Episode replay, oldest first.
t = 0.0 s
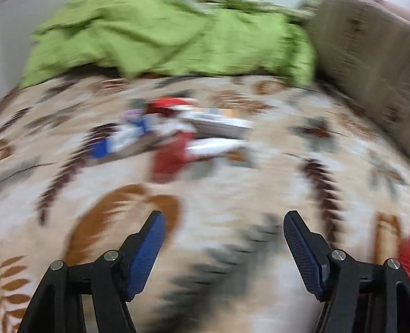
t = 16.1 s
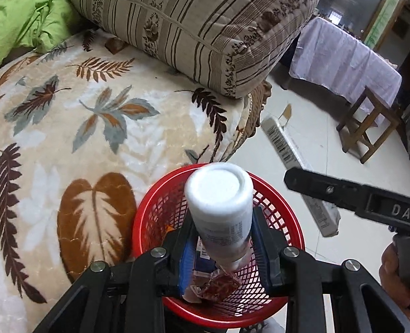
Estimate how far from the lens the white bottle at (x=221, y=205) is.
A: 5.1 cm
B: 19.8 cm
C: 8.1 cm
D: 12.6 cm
C
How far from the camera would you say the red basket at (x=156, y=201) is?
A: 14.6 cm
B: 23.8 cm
B
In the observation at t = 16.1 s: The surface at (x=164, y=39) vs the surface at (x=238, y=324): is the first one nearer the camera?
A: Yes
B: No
B
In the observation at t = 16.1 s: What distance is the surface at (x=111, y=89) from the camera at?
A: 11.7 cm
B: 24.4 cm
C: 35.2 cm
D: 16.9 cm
C
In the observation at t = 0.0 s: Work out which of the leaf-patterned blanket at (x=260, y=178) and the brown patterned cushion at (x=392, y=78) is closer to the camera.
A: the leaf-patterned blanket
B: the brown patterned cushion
A
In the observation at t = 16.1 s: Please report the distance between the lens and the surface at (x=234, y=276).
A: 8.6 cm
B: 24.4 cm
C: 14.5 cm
B
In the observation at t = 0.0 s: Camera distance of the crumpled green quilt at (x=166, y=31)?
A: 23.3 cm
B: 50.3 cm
B
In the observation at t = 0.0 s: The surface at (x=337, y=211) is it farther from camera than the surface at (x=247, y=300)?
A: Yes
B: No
A
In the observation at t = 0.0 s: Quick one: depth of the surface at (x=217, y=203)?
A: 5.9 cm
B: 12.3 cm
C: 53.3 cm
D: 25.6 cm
D
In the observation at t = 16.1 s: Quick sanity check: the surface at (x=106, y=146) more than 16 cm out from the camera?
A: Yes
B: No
A
